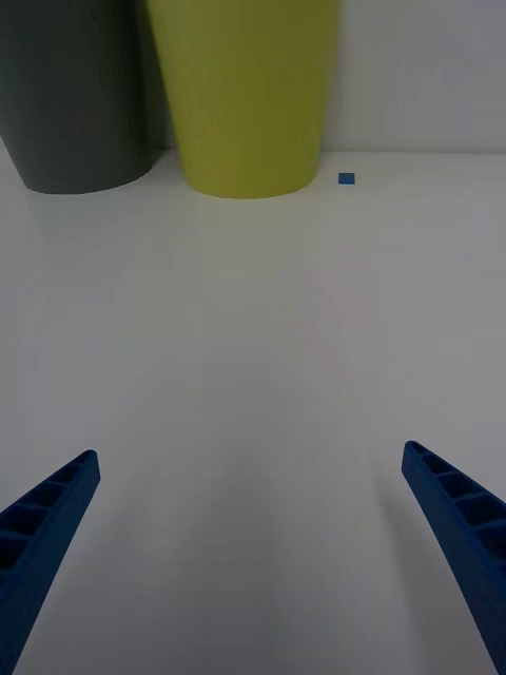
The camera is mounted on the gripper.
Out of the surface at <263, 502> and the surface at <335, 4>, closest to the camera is the surface at <263, 502>.
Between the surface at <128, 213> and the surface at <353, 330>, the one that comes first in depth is the surface at <353, 330>.
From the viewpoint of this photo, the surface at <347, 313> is 0.280 m away.
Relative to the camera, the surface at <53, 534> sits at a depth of 0.103 m.
